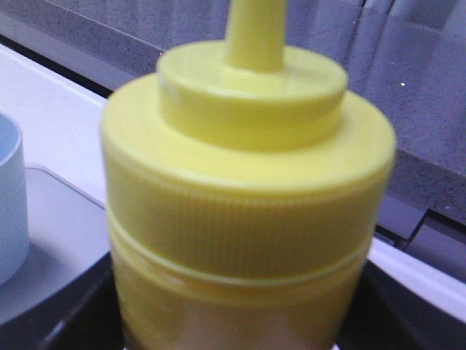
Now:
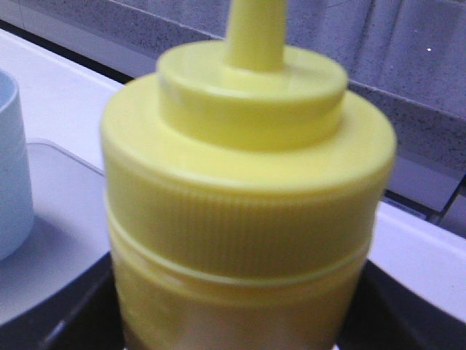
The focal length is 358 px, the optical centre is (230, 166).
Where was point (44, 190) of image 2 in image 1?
[38, 216]
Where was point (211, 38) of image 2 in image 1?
hidden
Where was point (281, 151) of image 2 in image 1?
moved
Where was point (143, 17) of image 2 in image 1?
[135, 44]
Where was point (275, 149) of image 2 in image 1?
moved
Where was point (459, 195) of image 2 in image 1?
[424, 225]
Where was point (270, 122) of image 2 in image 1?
moved
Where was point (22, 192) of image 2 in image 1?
[20, 224]
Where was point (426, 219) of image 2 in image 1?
[394, 245]
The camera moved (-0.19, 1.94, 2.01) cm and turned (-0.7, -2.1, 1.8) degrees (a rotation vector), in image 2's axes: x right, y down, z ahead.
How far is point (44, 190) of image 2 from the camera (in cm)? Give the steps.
In image 1: (38, 216)
Lens distortion: small
With the camera's turn undone = (38, 216) rotated by (0.7, 2.1, -1.8) degrees = (56, 216)
Parallax in y = 216 − 190 = 26 px
Pixels from centre = 216 − 166 = 50 px
Depth = (focal length × move down − pixels from centre × move ahead) ÷ parallax = (358 × 1.94 − 50 × 2.01) ÷ 26 = (694.52 − 100.5) ÷ 26 = 594.02 ÷ 26 = 22.8 cm
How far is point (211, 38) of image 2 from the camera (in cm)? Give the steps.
In image 1: hidden, so can't triangulate
Depth ≈ 34.0 cm
